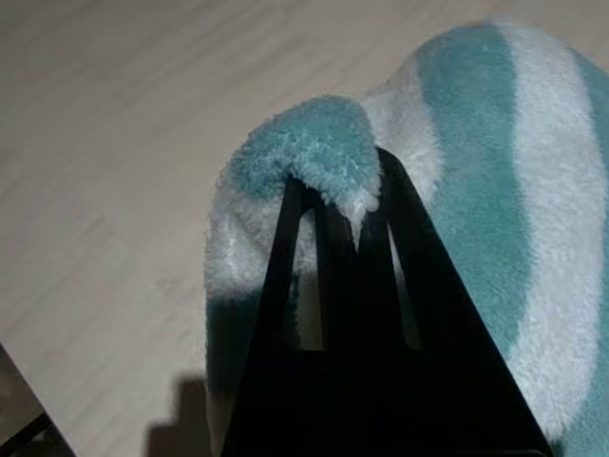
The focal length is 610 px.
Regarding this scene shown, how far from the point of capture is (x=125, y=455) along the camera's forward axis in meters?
0.267

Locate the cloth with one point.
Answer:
(545,223)

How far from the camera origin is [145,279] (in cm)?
28.5

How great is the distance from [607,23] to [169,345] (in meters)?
0.267

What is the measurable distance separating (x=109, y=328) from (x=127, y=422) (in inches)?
1.64

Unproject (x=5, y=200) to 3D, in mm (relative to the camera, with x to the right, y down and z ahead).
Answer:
(-147, -14, 298)

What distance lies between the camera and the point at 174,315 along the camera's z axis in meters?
0.280

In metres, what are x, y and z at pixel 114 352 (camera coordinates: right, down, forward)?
(-0.086, 0.055, 0.278)

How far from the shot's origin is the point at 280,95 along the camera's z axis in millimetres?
303

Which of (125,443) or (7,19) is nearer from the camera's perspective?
(125,443)

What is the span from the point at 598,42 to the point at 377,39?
11.1cm

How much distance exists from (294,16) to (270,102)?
0.050m

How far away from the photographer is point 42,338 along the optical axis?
0.281m

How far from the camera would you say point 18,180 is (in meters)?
0.300

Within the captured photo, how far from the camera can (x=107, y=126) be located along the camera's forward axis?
0.997ft

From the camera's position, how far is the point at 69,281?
286 millimetres
